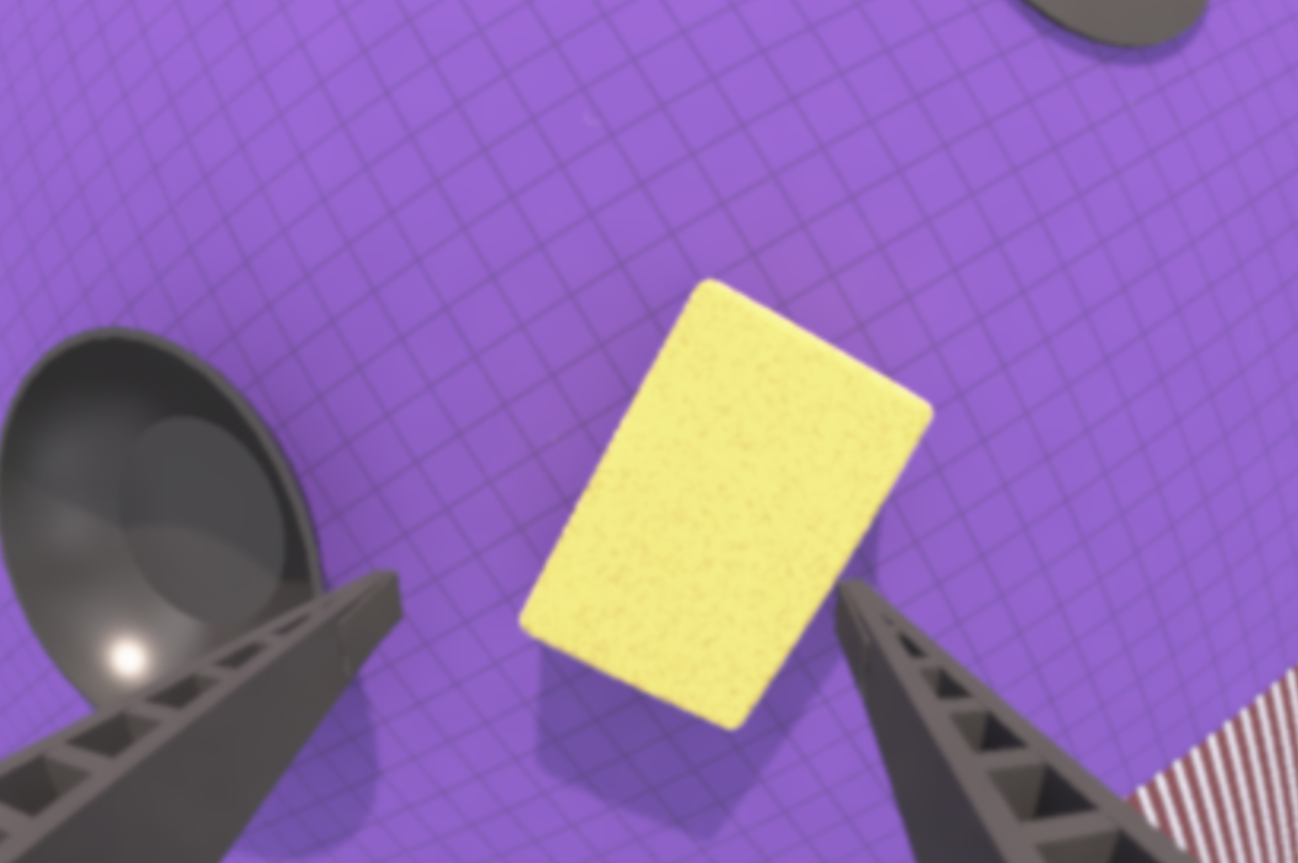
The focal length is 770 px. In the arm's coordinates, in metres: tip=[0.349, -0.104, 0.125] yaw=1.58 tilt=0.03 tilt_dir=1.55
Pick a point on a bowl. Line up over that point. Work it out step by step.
Bowl: pixel (144, 512)
Spot straight below the gripper: (625, 538)
Gap right in the picture ≈ -0.173 m
Gap up in the picture ≈ -0.009 m (measured parallel to the ground, though from here the point appears above the landing spot)
Picture right, in the arm's axes = (cos(yaw), sin(yaw)) = (cos(1.58), sin(1.58)) = (-0.009, 1.000)
Picture up, in the arm's axes = (-sin(yaw), cos(yaw)) = (-1.000, -0.009)
Move = gap right × picture right + gap up × picture up = -0.173 × (-0.009, 1.000) + (-0.009) × (-1.000, -0.009) = (0.011, -0.173) m
Goal = tip + move = (0.349, -0.104) + (0.011, -0.173) = (0.360, -0.277) m
Distance to move = √(0.011² + (-0.173)²) = 0.173 m
Lined up to begin with (within 0.02 m)? 0.173 ≥ 0.02, so no
